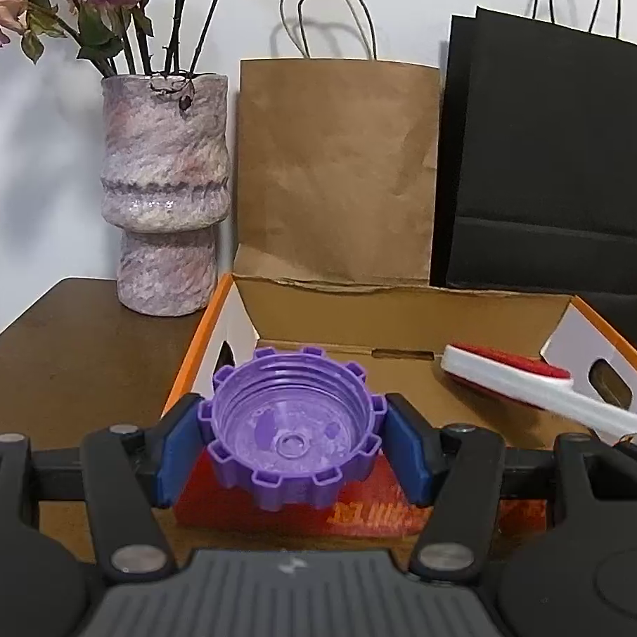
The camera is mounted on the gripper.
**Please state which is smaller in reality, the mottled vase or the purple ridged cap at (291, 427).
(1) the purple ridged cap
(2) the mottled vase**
1

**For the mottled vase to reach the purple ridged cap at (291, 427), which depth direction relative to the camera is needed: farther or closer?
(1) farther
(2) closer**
2

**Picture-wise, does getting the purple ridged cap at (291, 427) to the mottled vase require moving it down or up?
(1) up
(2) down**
1

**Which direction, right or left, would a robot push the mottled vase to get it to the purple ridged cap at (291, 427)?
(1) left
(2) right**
2

